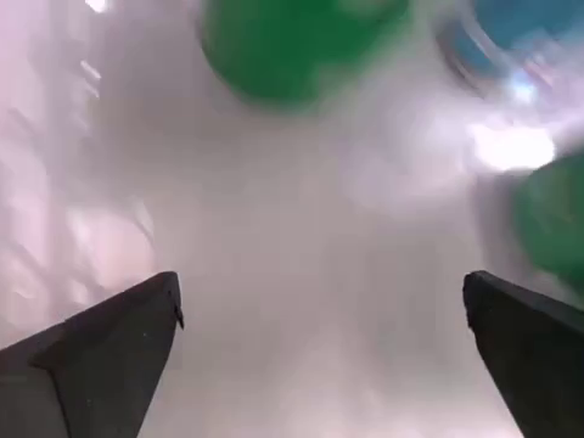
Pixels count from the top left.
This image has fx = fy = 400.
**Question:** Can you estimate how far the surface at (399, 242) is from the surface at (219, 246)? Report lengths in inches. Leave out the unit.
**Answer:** 3

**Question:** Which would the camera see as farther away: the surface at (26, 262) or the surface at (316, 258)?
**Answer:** surface at (316, 258)

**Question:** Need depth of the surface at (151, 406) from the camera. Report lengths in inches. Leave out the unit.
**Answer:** 5

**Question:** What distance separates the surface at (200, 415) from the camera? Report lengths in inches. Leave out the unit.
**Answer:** 5

